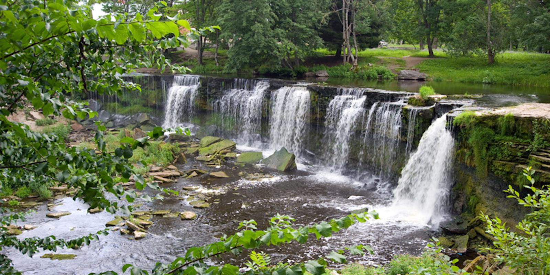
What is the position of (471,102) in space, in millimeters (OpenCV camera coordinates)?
(6673, -1183, 14328)

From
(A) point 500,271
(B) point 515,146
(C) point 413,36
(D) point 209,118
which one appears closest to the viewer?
(A) point 500,271

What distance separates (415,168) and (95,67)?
11.6 metres

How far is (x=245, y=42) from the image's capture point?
25406mm

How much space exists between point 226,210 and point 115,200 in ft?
10.5

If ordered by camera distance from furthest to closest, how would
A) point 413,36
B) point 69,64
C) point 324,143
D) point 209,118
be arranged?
1. point 413,36
2. point 209,118
3. point 324,143
4. point 69,64

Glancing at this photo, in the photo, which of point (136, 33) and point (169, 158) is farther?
point (169, 158)

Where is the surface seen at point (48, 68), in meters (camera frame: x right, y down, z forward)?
(-1.43, -0.43, 2.67)

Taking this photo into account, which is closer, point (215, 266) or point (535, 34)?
point (215, 266)

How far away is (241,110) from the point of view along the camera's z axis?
68.6 ft

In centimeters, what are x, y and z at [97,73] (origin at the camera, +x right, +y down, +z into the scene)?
(-137, -50, 326)

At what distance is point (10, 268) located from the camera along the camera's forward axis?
115 inches

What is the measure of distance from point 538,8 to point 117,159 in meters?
29.2

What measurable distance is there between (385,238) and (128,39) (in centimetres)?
869

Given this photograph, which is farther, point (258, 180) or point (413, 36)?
point (413, 36)

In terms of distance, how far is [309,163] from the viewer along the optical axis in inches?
682

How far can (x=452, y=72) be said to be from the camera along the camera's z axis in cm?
2895

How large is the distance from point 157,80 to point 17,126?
934 inches

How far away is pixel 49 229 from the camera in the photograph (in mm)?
10273

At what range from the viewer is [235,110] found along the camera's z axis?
21125 mm

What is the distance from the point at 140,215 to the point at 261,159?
6770 millimetres

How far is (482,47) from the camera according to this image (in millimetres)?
29250

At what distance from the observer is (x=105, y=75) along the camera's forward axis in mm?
3293
